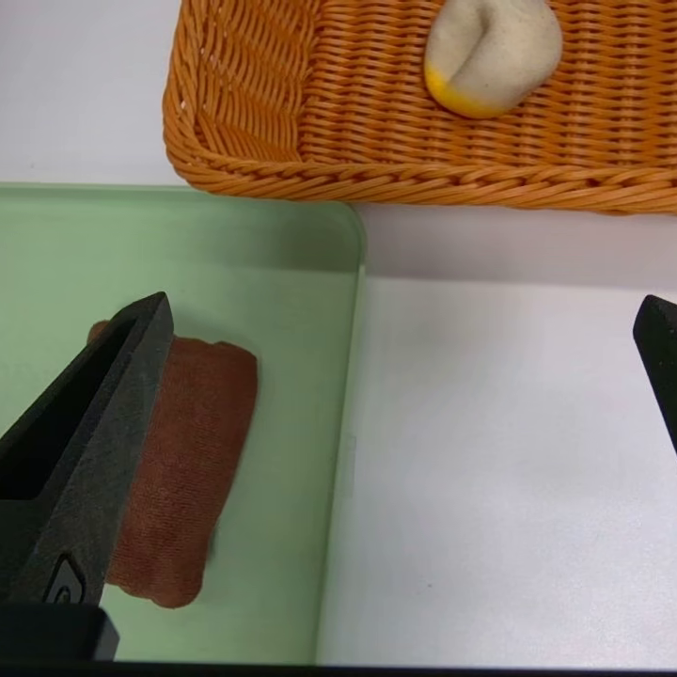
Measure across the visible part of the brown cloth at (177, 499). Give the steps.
Actual size ≈ 11.8 cm
Edges: (150, 599), (221, 343)
Size in pixels = √((221 − 150)² + (599 − 343)²) = 266 px
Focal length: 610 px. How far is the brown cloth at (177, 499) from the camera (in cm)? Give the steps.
Distance from the camera = focal length × actual size / size in pixels = 610 × 11.8 / 266 = 27.1 cm
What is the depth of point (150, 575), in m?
0.260
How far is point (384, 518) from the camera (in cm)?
30.3
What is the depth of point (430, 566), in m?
0.295
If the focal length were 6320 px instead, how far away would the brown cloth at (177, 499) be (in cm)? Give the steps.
Distance from the camera = focal length × actual size / size in pixels = 6320 × 11.8 / 266 = 280.4 cm
